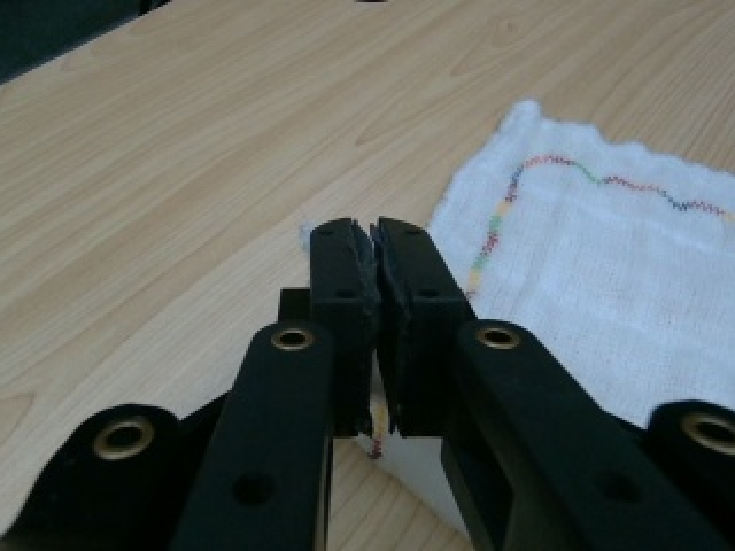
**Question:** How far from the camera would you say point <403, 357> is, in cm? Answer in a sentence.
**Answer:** Point <403, 357> appears at a camera distance of 8.4 centimetres.

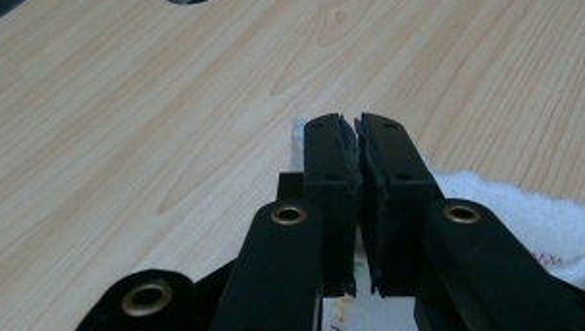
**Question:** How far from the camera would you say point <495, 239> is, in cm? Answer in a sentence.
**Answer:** Point <495, 239> appears at a camera distance of 6.7 centimetres.

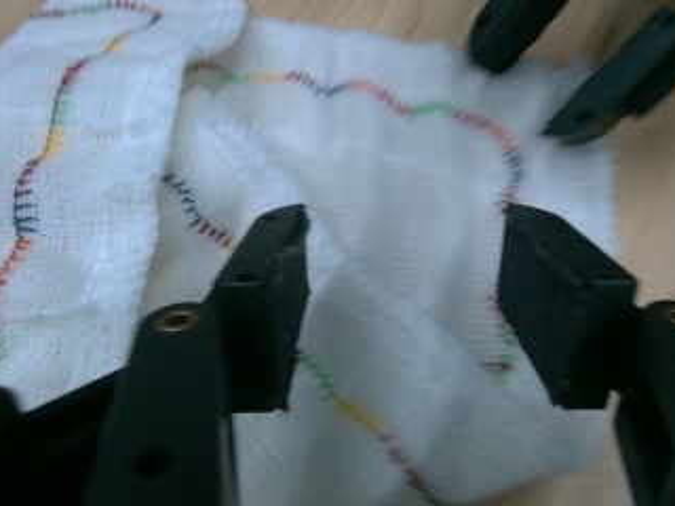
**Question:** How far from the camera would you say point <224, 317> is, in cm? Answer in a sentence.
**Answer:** Point <224, 317> appears at a camera distance of 7.5 centimetres.

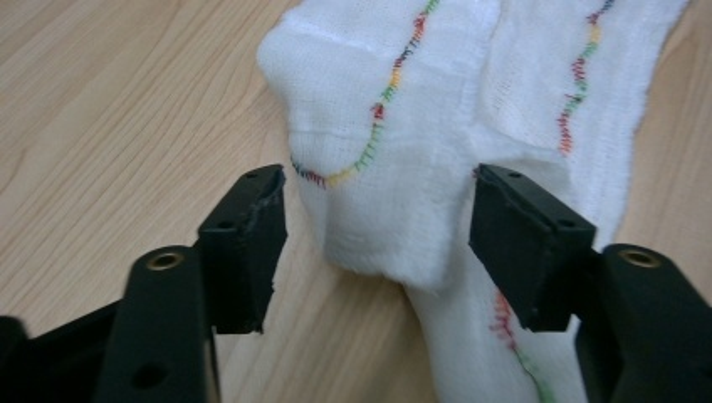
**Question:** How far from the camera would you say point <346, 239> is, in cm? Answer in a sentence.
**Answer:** Point <346, 239> appears at a camera distance of 12.3 centimetres.

